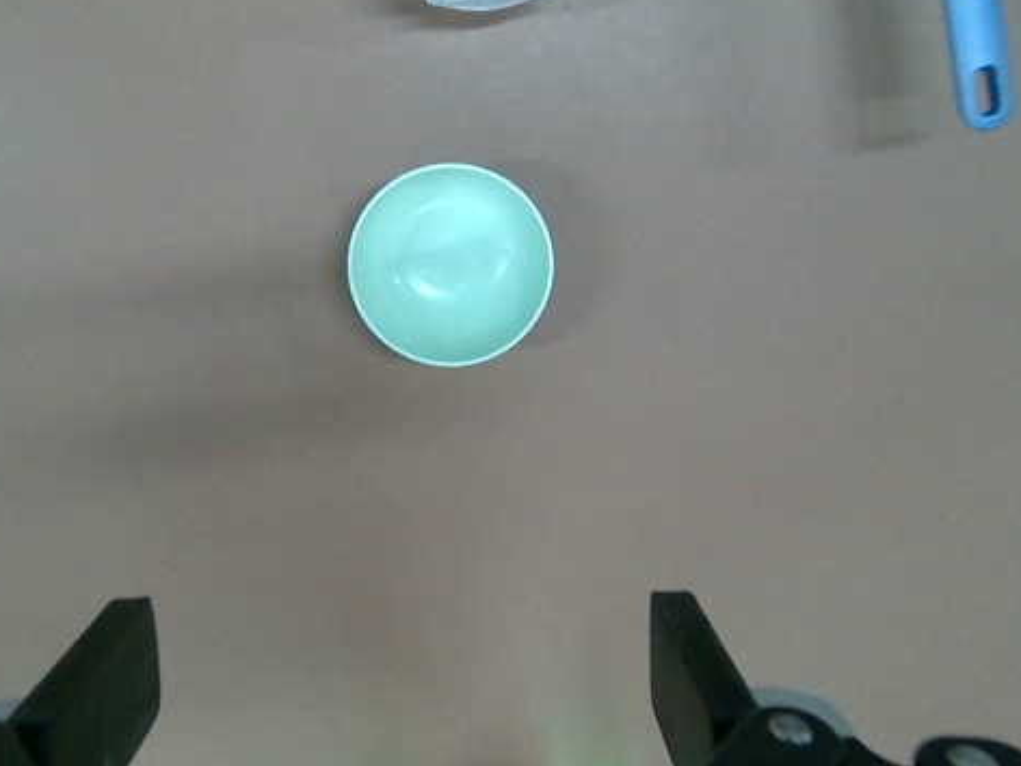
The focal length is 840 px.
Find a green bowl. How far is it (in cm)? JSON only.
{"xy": [451, 256], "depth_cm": 58.1}
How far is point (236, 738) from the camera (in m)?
0.668
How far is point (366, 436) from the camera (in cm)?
61.8
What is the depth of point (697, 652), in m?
0.124
